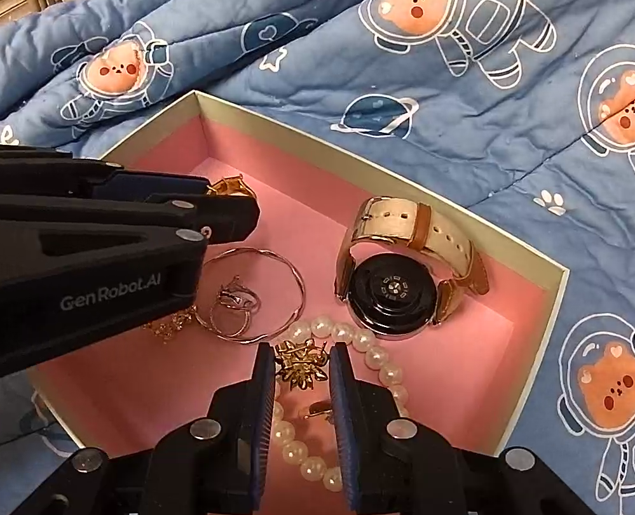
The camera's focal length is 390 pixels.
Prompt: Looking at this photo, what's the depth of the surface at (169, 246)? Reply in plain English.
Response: Roughly 80 mm from the viewpoint.

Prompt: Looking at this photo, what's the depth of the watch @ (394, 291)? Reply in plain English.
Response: Roughly 167 mm from the viewpoint.

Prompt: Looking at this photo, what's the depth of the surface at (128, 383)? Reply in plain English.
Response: Roughly 150 mm from the viewpoint.

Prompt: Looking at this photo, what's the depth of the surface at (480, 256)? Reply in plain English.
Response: Roughly 152 mm from the viewpoint.

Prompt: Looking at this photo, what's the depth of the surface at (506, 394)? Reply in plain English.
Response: Roughly 119 mm from the viewpoint.

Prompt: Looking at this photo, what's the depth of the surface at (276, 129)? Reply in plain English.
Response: Roughly 173 mm from the viewpoint.

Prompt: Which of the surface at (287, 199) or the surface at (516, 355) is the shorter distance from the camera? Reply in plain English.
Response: That would be the surface at (516, 355).

